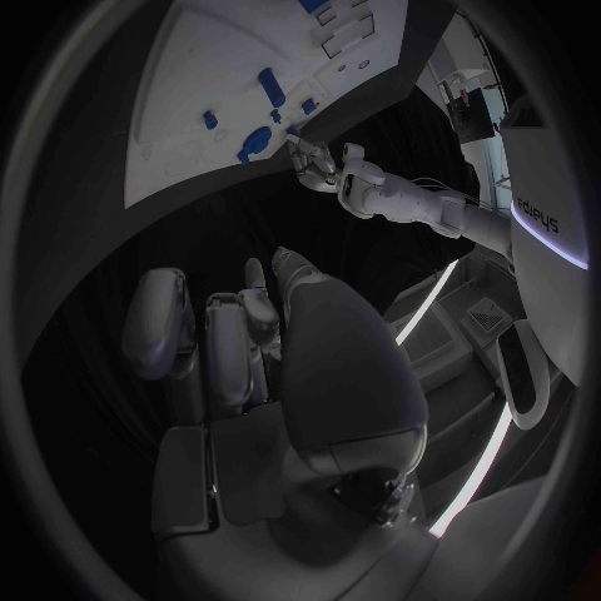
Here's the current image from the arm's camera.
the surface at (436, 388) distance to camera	1827 mm
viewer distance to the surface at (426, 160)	869 mm
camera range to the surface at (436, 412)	1613 mm
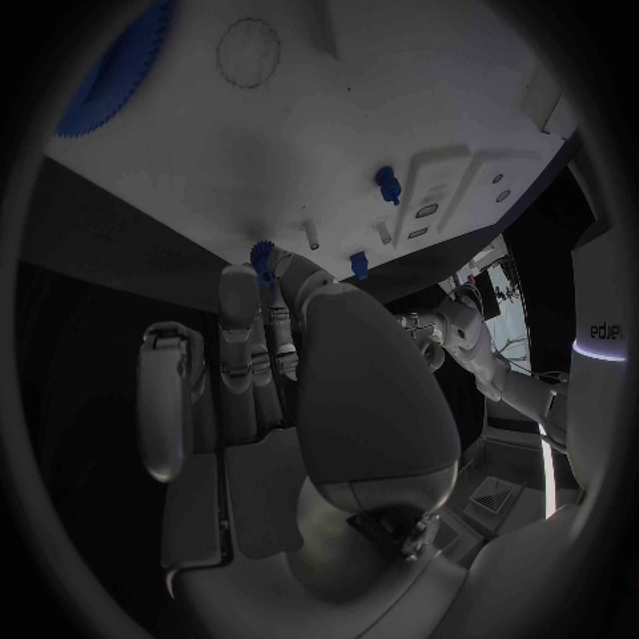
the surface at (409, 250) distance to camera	242 mm
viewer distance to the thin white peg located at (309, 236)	138 mm
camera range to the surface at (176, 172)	64 mm
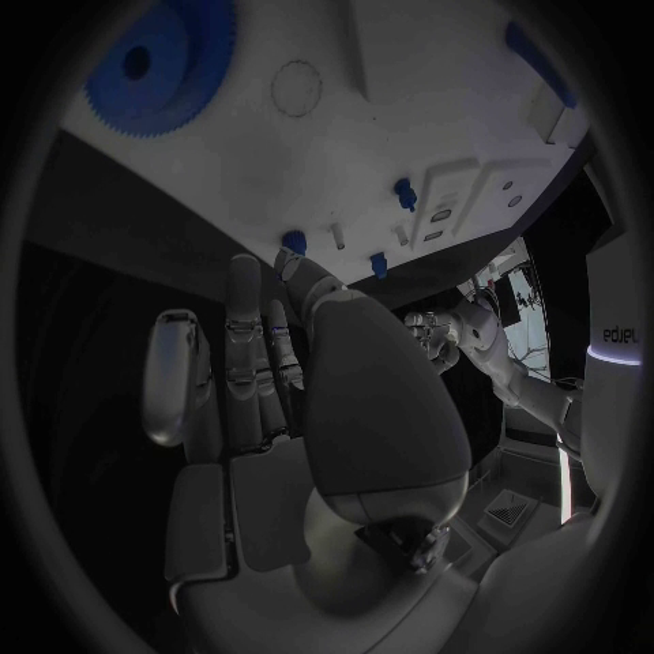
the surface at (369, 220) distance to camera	165 mm
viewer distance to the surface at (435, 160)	105 mm
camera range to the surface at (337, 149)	93 mm
